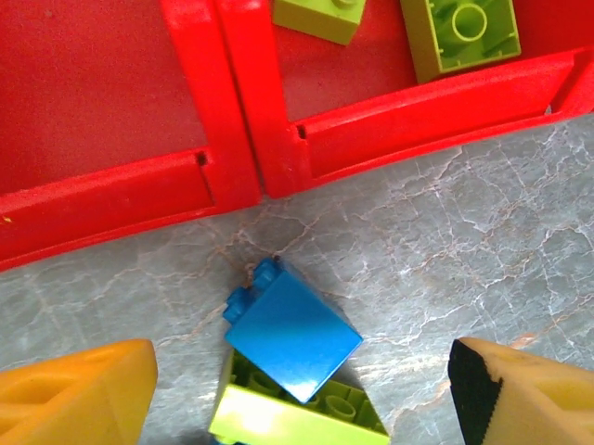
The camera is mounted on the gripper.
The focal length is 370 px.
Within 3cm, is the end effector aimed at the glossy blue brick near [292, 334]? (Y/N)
Y
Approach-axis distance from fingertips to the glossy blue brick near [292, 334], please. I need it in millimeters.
27mm
